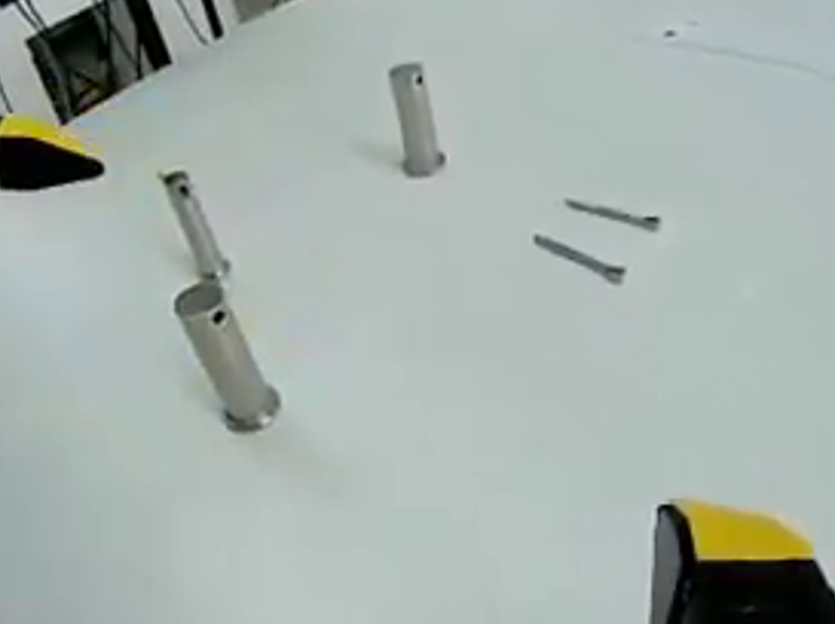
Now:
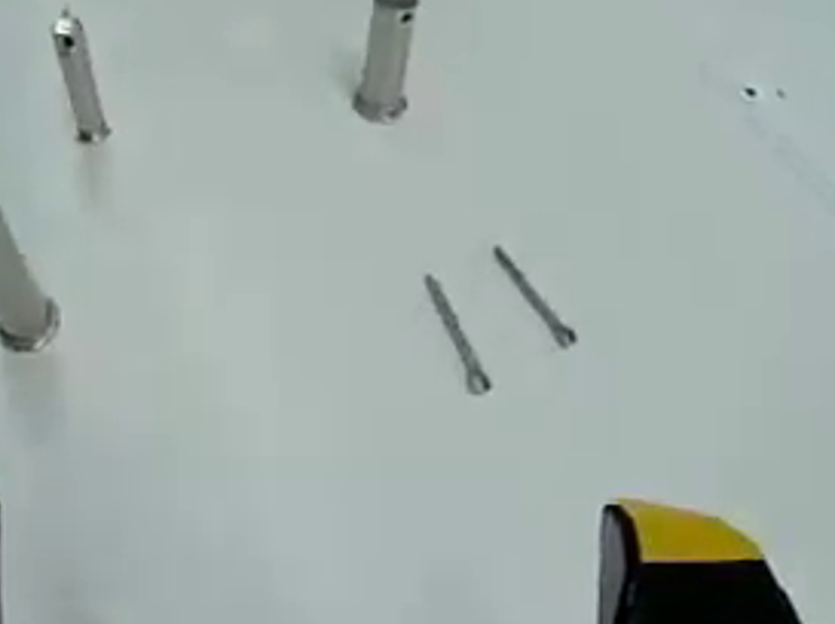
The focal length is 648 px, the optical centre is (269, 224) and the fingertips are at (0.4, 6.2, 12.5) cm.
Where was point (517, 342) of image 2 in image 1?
[622, 242]
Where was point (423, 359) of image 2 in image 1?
[566, 282]
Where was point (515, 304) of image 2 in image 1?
[603, 224]
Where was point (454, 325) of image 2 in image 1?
[572, 254]
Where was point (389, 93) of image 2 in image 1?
[429, 149]
